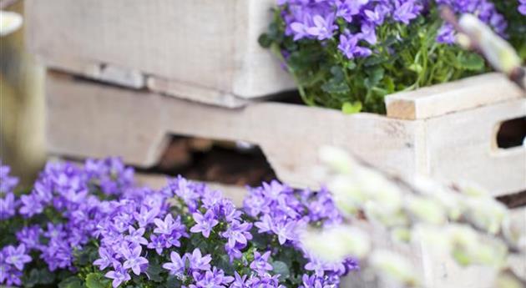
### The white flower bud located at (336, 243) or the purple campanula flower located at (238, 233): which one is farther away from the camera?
The purple campanula flower

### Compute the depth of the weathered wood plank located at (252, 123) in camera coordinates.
128.8 cm

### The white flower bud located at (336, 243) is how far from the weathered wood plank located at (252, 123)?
59.6 cm

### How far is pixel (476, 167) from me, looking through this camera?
119.4 cm

